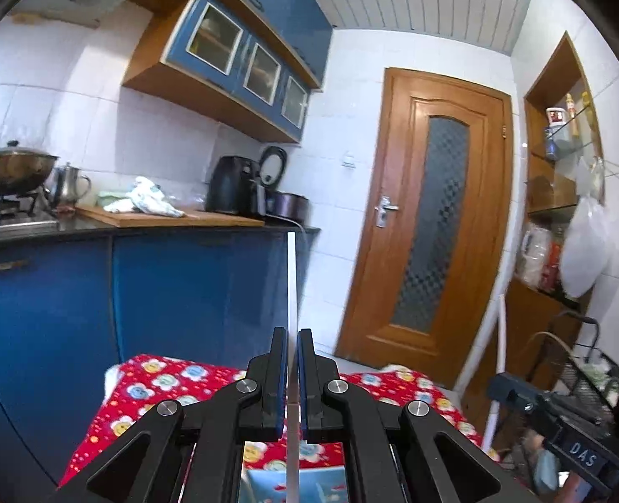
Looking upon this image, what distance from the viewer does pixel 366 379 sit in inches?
17.05

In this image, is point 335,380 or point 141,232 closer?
point 335,380

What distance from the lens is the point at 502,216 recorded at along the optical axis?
116.8cm

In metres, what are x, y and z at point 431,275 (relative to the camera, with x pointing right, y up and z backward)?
(0.699, -0.125, -1.357)

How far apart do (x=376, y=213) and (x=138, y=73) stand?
1366 mm

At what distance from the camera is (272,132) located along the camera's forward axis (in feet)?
4.53

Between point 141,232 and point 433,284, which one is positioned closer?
point 141,232

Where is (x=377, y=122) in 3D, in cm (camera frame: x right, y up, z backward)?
(42.2, 79.3, -140.2)

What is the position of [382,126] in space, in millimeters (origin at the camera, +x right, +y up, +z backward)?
(444, 756, -1379)

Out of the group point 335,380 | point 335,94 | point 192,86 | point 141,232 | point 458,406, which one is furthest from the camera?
point 335,94

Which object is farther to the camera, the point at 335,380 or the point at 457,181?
the point at 457,181

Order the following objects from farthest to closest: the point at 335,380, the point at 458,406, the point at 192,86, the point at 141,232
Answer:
the point at 458,406, the point at 192,86, the point at 141,232, the point at 335,380

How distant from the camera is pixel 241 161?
3.620 feet

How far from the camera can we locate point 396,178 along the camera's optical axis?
4.521 feet

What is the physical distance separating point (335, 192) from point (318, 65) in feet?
2.88

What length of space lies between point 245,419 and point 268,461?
0.25 meters

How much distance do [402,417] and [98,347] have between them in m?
0.66

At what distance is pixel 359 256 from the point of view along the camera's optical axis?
148.4 cm

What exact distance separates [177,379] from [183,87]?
102.0cm

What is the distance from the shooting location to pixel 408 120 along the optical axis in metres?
1.32

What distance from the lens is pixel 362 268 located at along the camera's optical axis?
4.862 feet

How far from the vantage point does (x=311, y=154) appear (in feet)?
5.14

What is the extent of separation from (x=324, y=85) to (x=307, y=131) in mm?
377
